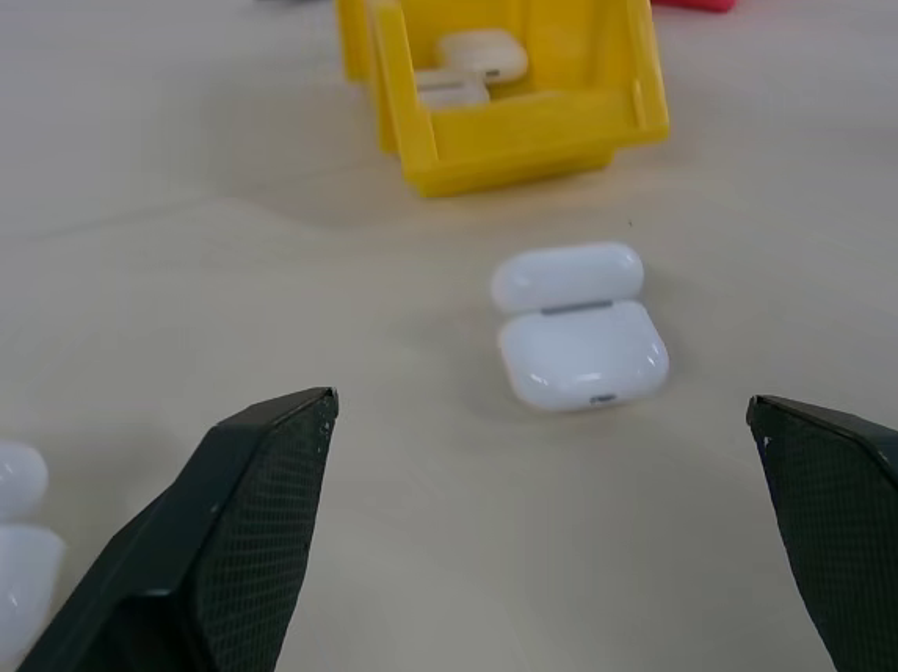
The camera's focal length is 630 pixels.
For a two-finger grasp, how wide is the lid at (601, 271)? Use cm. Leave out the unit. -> 2.0
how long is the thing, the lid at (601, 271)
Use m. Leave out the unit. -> 0.049
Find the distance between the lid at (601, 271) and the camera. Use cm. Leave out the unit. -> 20.1
